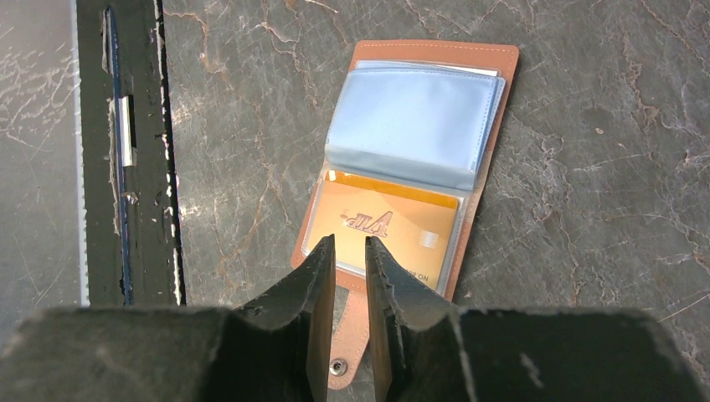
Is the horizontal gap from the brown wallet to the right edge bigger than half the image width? no
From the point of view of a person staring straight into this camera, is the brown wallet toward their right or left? left
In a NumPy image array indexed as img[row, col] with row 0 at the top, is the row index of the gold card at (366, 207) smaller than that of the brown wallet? no
